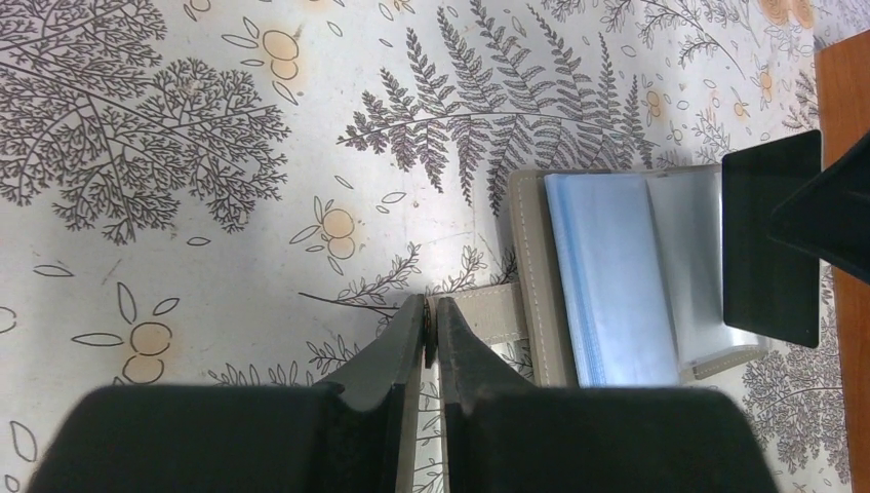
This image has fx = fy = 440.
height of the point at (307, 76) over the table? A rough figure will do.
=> Its height is 0 cm.
